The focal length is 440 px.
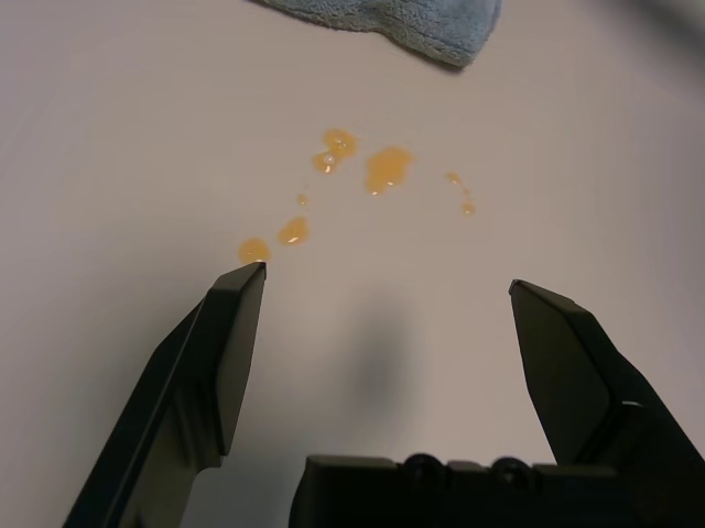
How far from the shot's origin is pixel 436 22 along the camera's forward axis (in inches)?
9.87

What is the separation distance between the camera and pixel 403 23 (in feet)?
0.826
